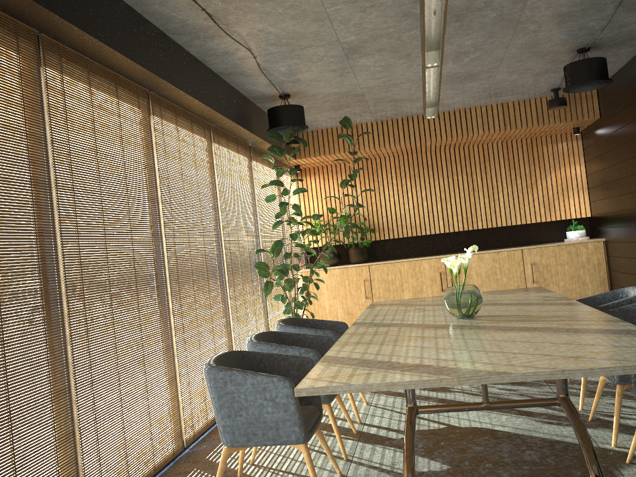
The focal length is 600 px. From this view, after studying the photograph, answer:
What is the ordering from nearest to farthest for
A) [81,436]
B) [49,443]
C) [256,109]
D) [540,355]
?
[540,355] < [49,443] < [81,436] < [256,109]

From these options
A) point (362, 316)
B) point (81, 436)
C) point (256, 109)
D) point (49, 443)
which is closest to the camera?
point (49, 443)

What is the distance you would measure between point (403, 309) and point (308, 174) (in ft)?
18.1

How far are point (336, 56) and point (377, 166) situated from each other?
181 inches

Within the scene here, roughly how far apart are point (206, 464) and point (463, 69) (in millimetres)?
5094

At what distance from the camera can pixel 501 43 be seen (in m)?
6.14

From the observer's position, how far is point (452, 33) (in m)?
5.70

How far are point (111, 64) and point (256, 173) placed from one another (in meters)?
3.84

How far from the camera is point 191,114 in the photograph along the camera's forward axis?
597cm

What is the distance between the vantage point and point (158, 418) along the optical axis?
462 centimetres

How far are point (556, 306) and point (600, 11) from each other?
2884mm

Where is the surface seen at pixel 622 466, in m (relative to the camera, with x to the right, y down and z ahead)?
(1.92, 1.44, 3.74)

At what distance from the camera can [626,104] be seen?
25.0 ft

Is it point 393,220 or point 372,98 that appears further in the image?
point 393,220

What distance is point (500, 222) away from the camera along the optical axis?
33.1 feet

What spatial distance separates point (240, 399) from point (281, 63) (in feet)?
12.0

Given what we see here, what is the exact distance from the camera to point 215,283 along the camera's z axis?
613cm

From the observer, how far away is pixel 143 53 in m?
4.50

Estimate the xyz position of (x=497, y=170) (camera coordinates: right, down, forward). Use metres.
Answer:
(3.05, -1.15, 10.10)

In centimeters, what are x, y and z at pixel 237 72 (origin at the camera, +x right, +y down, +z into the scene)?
(-84, -172, 620)

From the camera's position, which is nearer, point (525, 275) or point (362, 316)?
point (362, 316)

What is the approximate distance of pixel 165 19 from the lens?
4.67 m
